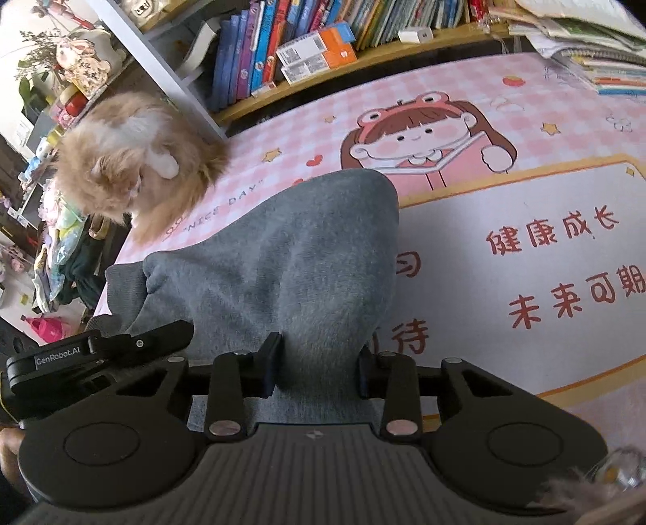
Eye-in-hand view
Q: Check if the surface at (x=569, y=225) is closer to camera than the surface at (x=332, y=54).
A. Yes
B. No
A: A
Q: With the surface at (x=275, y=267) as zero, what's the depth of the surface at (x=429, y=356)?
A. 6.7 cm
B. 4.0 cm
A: B
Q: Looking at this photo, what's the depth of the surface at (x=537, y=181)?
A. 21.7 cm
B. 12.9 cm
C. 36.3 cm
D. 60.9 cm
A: A
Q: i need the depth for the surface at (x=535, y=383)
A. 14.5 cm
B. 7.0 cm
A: A
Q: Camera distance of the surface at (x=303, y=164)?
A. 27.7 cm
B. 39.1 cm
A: B
